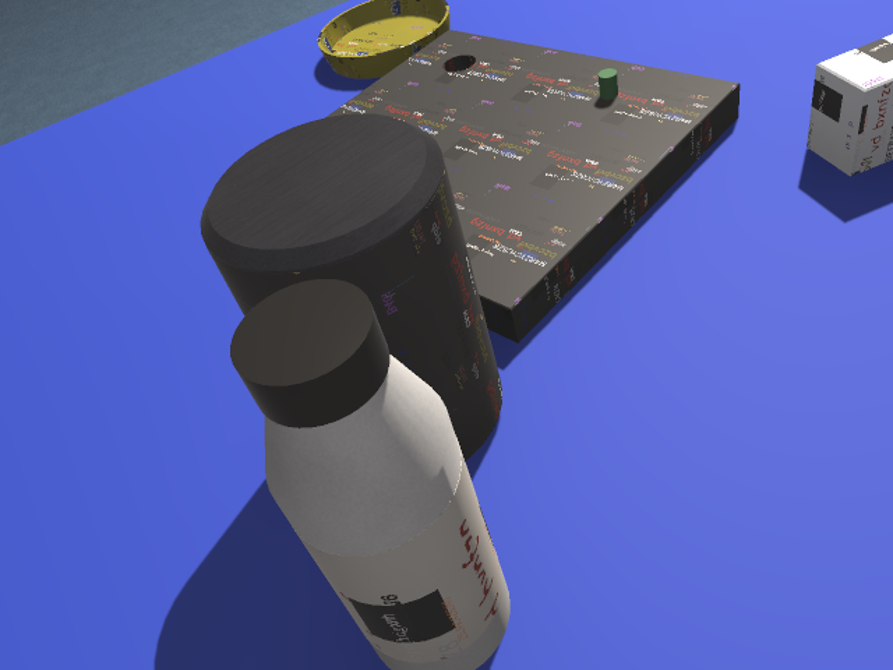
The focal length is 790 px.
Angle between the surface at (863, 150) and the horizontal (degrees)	90
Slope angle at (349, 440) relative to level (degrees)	69
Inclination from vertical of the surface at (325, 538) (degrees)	0
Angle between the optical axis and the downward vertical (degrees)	46
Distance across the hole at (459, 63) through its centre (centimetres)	2
